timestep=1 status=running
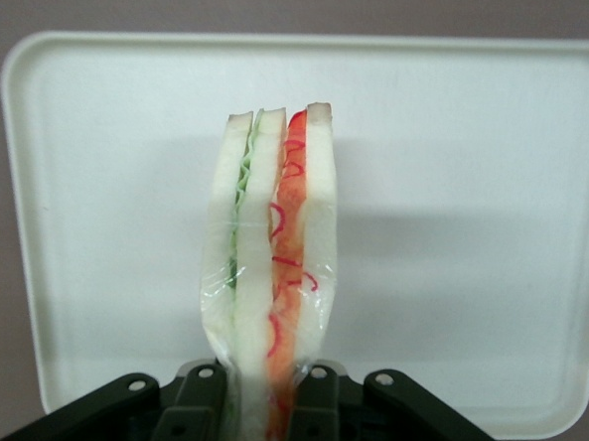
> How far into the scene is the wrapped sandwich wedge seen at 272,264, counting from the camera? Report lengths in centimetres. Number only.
12.5
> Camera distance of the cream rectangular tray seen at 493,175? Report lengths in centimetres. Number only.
24.8
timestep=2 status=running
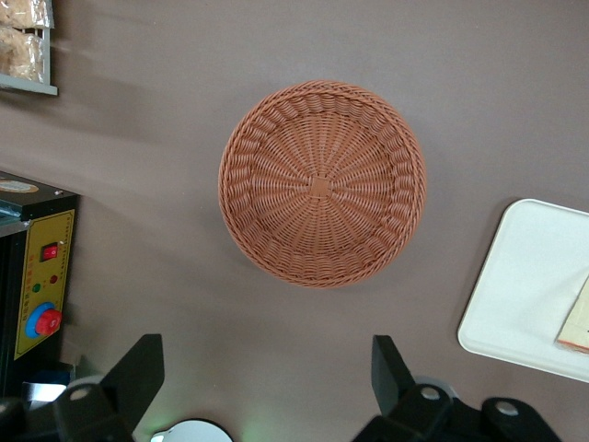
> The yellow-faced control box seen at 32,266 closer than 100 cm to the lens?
Yes.
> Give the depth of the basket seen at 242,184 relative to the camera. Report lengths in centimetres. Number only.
54.2
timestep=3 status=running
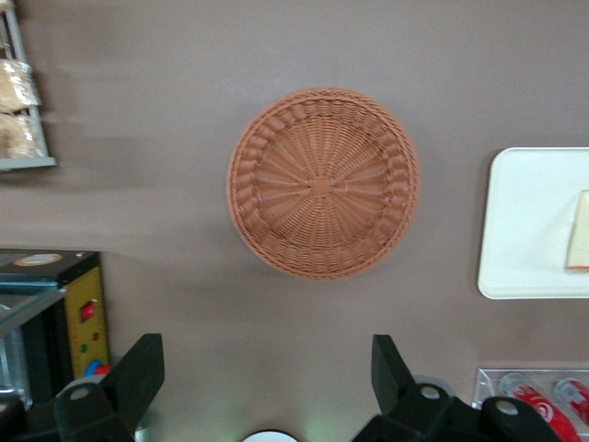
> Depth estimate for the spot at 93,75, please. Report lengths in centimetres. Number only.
55.9
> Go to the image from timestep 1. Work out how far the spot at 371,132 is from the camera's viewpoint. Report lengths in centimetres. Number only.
24.2
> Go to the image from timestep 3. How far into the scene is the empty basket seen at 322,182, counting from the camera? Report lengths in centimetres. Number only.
58.3
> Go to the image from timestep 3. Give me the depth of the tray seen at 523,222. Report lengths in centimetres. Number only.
61.2
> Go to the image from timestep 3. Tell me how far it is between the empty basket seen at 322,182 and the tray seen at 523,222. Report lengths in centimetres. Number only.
35.7
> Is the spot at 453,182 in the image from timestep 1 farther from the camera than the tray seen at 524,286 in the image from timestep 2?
No.
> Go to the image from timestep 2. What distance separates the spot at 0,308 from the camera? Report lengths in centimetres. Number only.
50.3
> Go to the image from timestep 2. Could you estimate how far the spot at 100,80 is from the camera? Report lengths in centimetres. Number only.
55.2
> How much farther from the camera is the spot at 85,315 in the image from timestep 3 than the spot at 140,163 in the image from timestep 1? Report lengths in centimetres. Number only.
32.7
